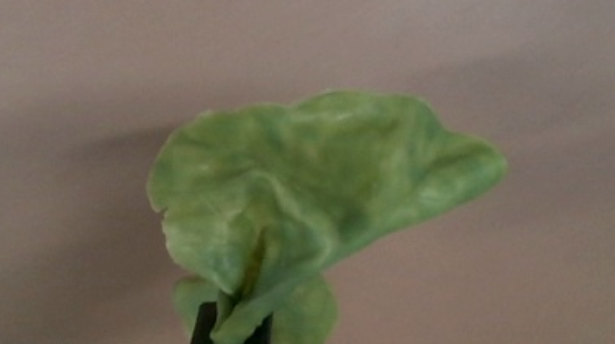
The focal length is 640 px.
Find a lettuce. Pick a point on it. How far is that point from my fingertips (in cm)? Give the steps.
Where the fingertips would meet: pixel (236, 334), depth ≈ 16.4 cm
Lettuce: pixel (315, 194), depth ≈ 15.2 cm
Ahead = object depth - fingertip depth = 15.2 - 16.4 = -1.2 cm
Right of the fingertips ≈ 2.0 cm
Down from the fingertips ≈ -3.8 cm
Total distance = √(ahead² + right² + down²) = √((-1.2)² + 2.0² + (-3.8)²) = 4.5 cm
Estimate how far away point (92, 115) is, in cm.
30.4
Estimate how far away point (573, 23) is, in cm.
30.1
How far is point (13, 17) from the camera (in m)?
0.30
